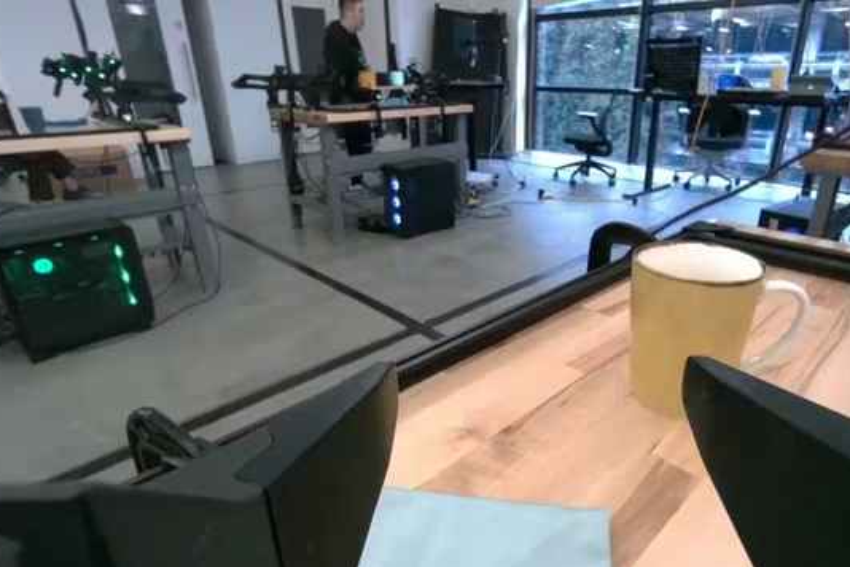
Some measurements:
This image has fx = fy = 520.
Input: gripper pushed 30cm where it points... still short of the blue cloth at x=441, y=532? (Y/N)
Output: N
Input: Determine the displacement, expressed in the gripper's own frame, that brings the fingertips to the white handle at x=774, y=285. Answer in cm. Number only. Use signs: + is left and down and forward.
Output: (-19.9, 7.0, 26.3)
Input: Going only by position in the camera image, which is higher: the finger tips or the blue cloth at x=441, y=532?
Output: the finger tips
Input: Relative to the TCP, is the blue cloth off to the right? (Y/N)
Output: N
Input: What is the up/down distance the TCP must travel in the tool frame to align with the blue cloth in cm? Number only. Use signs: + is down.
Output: 17.5
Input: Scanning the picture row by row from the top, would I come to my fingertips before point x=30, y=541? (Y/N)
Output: Y
